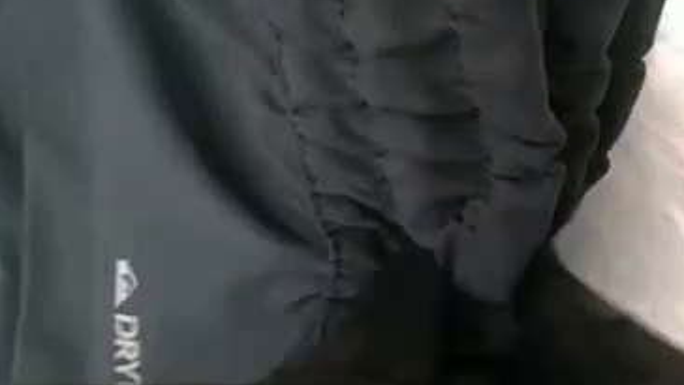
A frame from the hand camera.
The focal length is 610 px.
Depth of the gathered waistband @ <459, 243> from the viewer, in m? Roughly 0.094 m
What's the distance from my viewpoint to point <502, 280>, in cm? Roughly 8.4 cm
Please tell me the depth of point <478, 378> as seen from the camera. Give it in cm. Roughly 8.5 cm
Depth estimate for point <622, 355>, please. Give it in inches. Roughly 2.4 in
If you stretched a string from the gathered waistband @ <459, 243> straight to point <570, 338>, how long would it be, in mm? Roughly 30 mm
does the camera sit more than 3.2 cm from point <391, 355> Yes
